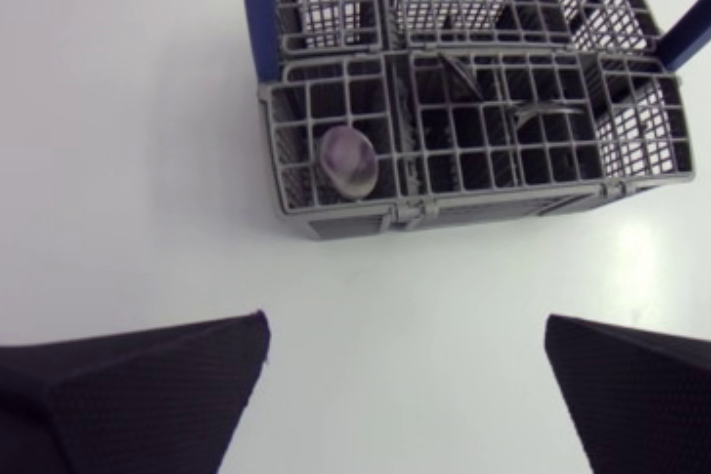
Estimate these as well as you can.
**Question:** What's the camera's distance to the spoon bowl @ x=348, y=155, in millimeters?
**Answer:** Depth: 163mm.

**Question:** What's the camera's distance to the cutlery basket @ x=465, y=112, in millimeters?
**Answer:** Depth: 198mm.

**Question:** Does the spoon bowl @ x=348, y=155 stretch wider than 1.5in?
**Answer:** no

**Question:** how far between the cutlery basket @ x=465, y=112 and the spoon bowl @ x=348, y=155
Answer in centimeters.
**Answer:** It's about 6.5cm.

